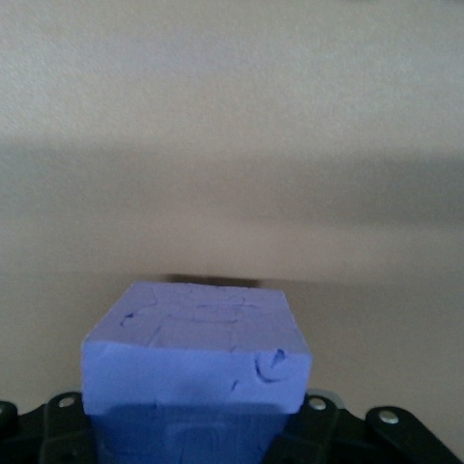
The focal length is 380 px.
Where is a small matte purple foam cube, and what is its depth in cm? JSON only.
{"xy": [197, 369], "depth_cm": 10.0}
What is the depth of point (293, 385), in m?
0.10
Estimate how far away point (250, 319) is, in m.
0.12
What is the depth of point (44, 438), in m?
0.09
